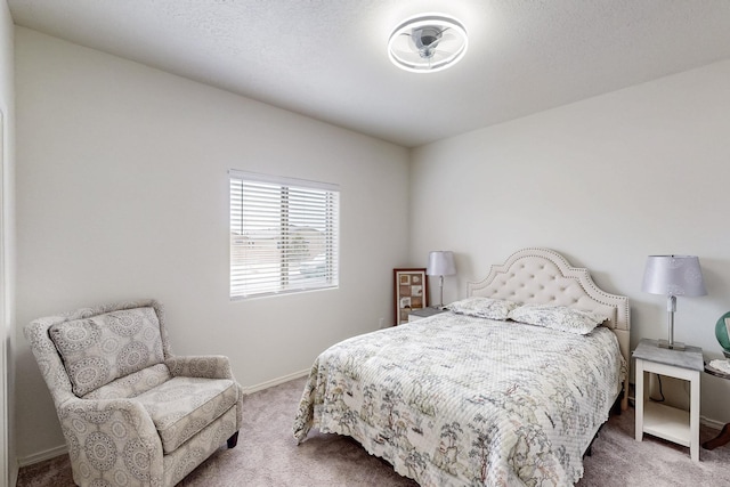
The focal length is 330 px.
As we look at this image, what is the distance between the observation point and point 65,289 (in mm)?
2150

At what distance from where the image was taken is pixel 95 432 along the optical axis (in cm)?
163

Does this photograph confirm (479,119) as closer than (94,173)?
No

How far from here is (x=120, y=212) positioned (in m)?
2.35

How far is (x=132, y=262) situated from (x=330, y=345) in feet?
6.87

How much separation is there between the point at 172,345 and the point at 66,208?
1220 mm

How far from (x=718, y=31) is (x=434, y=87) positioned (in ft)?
5.86

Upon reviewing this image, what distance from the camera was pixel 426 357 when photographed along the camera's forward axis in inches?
82.0

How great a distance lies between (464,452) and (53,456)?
257cm

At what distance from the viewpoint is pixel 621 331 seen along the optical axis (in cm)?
275

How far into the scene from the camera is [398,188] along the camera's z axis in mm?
4449

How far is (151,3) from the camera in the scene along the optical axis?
1811 millimetres

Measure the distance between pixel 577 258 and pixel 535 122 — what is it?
143cm

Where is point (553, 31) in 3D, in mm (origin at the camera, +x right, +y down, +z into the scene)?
(1178, -1324, 2037)

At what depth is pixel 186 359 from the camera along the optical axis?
2268 mm

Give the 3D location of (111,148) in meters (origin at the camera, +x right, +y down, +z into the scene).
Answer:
(-1.80, -0.67, 2.32)

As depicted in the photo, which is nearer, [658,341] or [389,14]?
[389,14]

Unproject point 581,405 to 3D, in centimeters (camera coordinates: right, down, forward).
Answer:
(117, 88, 177)

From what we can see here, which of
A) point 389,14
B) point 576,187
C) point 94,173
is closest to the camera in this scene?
point 389,14

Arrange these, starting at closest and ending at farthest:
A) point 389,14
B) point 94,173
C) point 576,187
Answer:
1. point 389,14
2. point 94,173
3. point 576,187

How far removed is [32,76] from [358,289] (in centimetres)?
321

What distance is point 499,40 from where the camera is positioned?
2.12m

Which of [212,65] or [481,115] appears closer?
[212,65]
